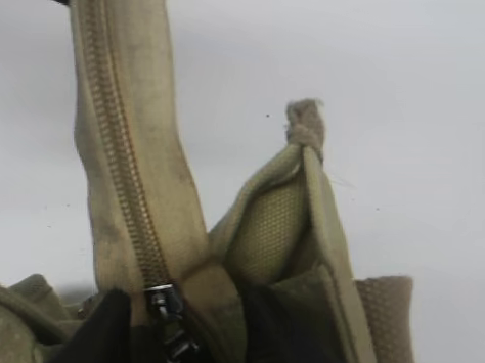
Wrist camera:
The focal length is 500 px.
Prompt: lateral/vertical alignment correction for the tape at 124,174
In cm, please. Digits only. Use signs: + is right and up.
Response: -1.4, 3.8

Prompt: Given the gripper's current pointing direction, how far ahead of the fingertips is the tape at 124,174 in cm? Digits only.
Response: 0.8

